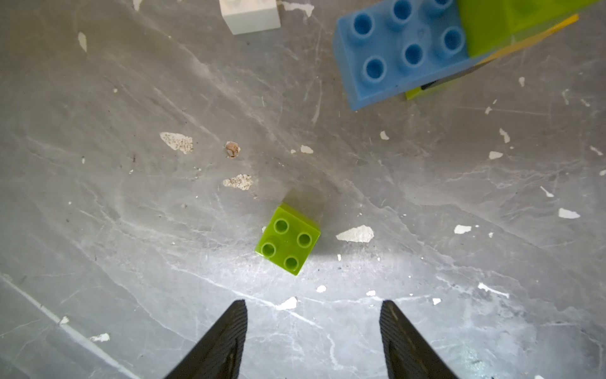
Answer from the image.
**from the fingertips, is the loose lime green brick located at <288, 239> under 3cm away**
No

